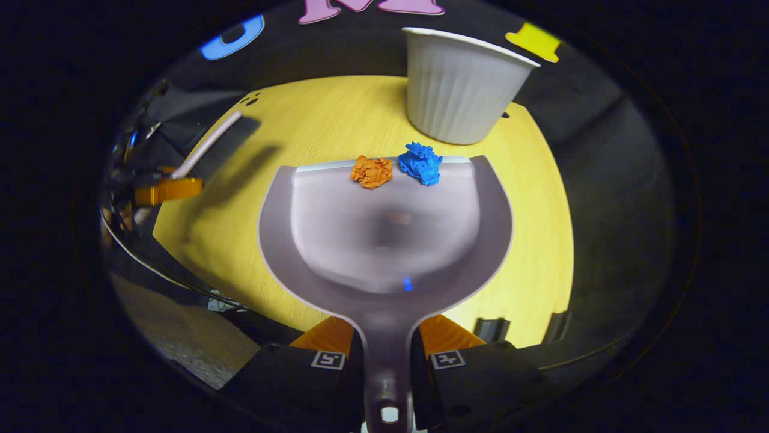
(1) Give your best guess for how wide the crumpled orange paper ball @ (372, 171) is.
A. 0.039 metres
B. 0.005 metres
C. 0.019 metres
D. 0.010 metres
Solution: A. 0.039 metres
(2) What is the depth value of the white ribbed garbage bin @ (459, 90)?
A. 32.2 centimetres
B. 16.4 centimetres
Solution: B. 16.4 centimetres
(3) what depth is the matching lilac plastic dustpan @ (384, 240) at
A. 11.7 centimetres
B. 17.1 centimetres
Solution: B. 17.1 centimetres
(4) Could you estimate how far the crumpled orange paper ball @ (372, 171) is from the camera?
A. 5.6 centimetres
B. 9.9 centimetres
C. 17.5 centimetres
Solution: C. 17.5 centimetres
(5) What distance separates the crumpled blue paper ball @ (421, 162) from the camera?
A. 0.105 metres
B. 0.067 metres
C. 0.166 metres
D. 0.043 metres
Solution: C. 0.166 metres
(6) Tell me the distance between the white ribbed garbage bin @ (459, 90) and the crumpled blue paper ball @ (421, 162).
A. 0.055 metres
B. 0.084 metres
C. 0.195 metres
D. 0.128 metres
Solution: D. 0.128 metres
